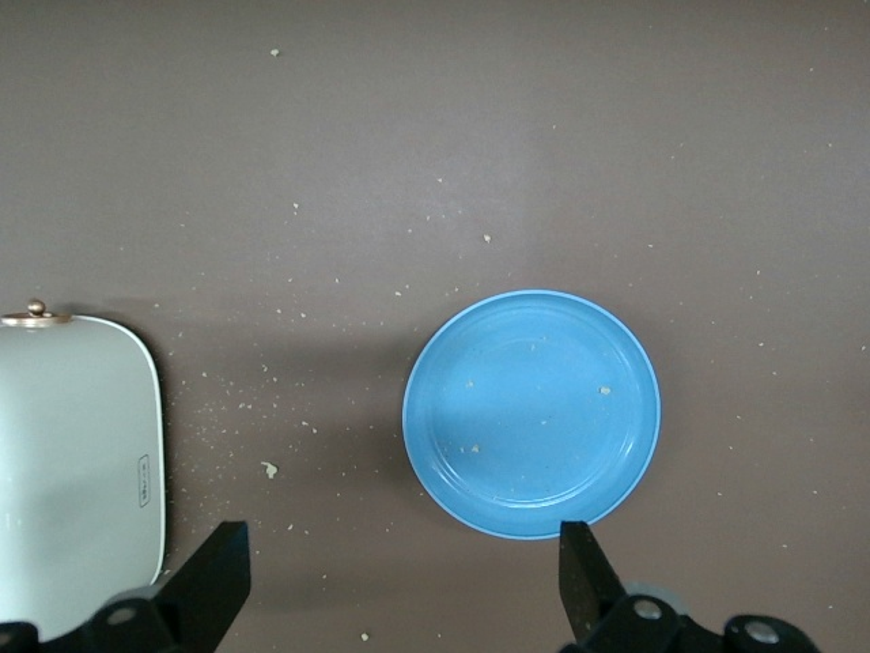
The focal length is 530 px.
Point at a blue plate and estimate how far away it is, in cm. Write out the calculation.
Location: (533, 408)
Opposite edges: (411, 458), (652, 369)
Apparent span = sqrt((652 - 411)**2 + (458 - 369)**2) = 257 px
Actual span ~ 19.9 cm
Distance = focal length * actual span / apparent span = 530 * 19.9 / 257 = 41.0 cm
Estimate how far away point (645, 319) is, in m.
0.42
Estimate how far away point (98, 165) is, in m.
0.39
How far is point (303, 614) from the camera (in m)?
0.45
